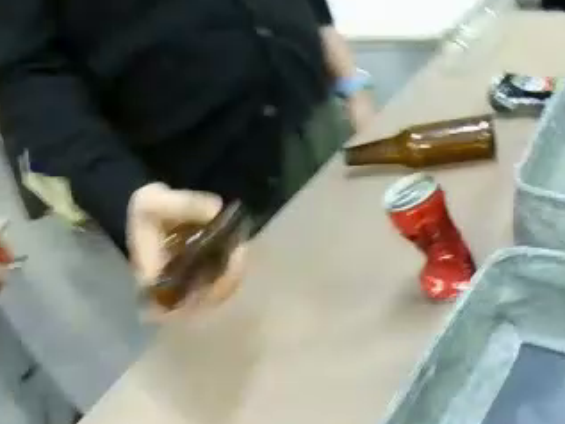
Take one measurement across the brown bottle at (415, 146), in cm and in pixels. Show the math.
Physical span ≈ 18.8 cm
Edges: (344, 156), (492, 136)
Span in the image = √((492 − 344)² + (156 − 136)²) = 149 px
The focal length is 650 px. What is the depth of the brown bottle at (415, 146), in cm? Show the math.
Distance = focal length × physical span / span in the image = 650 × 18.8 / 149 = 82.0 cm
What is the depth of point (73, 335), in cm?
206.6
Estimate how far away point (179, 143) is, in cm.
75.7
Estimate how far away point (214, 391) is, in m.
0.598
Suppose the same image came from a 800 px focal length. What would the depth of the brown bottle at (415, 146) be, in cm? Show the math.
Distance = focal length × physical span / span in the image = 800 × 18.8 / 149 = 100.9 cm
